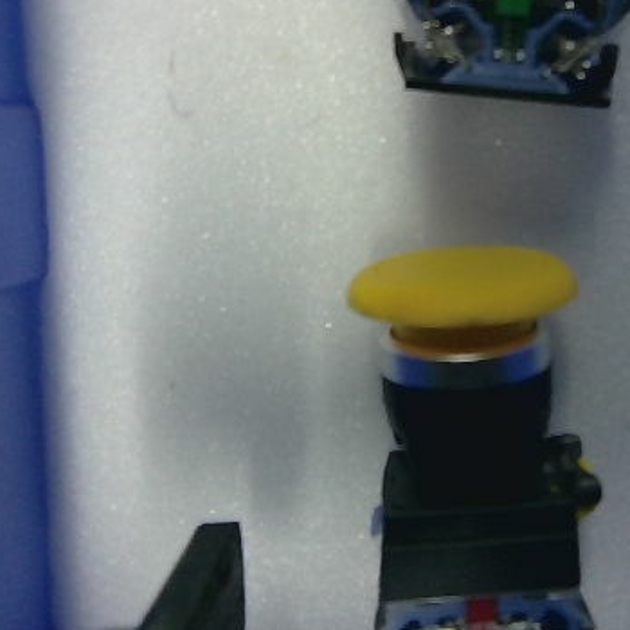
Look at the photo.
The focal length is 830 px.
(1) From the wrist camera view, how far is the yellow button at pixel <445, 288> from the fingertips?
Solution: About 52 millimeters.
